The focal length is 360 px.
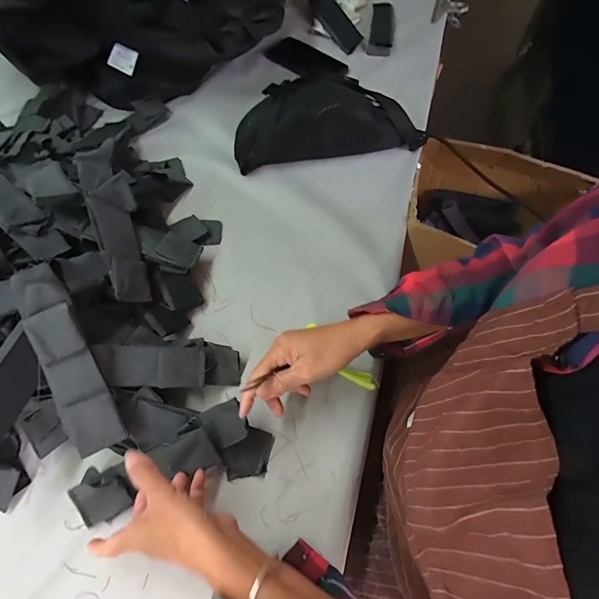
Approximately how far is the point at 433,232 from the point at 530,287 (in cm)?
29.1

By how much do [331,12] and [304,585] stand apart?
909 mm

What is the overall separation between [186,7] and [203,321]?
47.8cm

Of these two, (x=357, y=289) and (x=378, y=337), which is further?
(x=357, y=289)

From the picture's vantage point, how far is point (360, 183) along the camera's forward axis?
1.841 feet

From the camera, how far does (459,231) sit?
3.243 ft

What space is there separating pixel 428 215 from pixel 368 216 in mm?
549

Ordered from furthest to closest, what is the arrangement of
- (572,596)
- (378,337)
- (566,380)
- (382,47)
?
1. (382,47)
2. (378,337)
3. (566,380)
4. (572,596)

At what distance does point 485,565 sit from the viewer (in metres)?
0.20

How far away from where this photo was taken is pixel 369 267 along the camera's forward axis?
0.51m

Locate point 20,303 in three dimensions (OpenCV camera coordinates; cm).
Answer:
(-28.6, 0.4, 36.6)

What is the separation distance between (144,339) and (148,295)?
5.5 cm

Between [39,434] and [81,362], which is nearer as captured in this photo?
[81,362]

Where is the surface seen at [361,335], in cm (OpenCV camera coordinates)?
(6.0, 3.5, 34.8)

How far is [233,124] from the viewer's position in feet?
2.02

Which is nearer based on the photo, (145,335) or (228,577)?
(228,577)

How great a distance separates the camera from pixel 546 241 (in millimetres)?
288

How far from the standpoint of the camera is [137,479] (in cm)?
31.4

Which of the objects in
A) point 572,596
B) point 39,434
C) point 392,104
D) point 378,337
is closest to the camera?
point 572,596

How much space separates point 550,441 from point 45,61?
2.937 feet

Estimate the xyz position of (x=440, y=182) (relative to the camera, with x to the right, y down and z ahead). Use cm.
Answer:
(39.9, -33.1, 101.3)

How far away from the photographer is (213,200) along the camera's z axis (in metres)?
0.56

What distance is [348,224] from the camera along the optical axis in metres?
0.53
